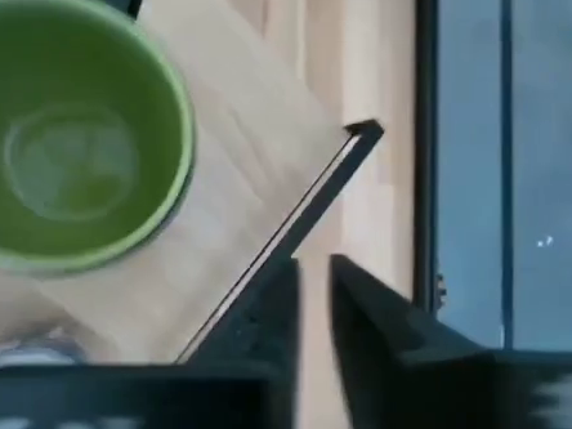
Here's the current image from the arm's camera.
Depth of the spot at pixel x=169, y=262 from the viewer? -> about 25.0 cm
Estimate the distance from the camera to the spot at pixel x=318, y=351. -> about 45.1 cm
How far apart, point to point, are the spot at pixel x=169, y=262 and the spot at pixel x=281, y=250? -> about 7.0 cm
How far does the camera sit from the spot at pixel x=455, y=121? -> about 171.7 cm
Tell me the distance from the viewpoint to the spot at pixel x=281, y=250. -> about 23.6 cm
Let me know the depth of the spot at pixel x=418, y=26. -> about 49.6 cm
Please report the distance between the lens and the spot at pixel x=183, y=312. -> about 25.7 cm
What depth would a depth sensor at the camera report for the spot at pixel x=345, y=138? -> about 29.4 cm
